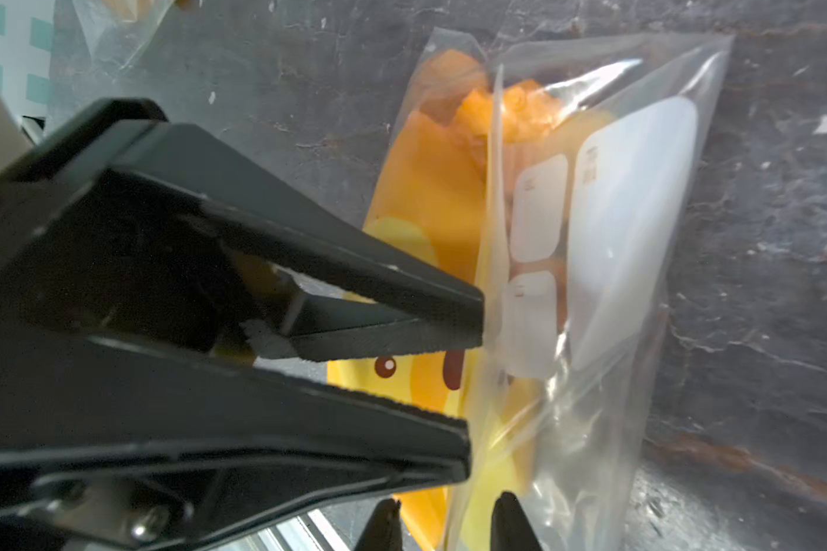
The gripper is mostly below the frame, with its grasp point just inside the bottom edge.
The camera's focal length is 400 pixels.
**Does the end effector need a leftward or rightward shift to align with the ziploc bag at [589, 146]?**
right

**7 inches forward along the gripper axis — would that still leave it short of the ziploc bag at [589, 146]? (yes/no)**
no

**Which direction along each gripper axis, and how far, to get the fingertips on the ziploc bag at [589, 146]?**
1.9 inches to the right, 2.9 inches up, 3.0 inches forward

